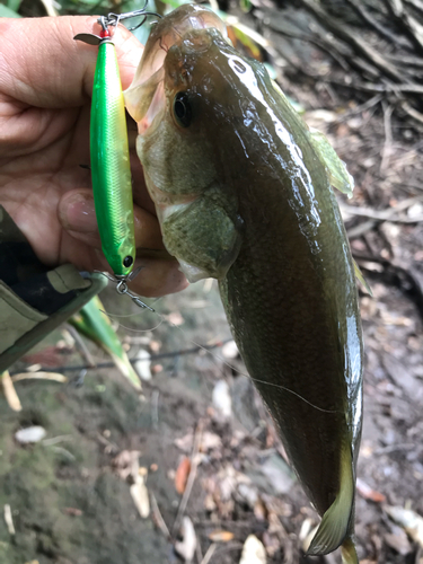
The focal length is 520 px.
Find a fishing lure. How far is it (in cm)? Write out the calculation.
Position in the image: (112, 156)
Endpoints: (107, 16), (121, 293)
Apparent span = √((121 − 107)² + (293 − 16)²) = 277 px
Actual span ≈ 9.3 cm
Depth = focal length × actual span / apparent span = 520 × 9.3 / 277 = 17.5 cm
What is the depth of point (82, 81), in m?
0.205
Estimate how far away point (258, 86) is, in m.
0.170
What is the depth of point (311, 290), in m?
0.174
